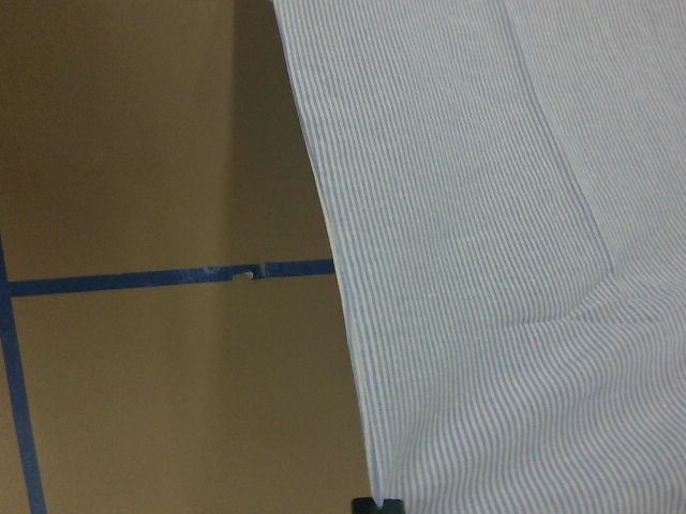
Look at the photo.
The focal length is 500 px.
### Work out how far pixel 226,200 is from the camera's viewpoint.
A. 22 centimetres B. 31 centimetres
B.

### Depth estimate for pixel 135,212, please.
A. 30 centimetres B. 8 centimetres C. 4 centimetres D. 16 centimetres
A.

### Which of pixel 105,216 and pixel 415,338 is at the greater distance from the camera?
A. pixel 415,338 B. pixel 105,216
B.

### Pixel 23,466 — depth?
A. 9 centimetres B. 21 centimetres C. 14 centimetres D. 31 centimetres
D.

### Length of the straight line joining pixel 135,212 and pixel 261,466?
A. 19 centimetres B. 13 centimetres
A.

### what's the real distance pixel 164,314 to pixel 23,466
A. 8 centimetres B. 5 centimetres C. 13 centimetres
C.

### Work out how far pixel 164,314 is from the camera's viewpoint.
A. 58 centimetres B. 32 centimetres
B.

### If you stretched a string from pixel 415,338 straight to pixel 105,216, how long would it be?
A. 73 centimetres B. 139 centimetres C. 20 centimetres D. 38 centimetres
C.

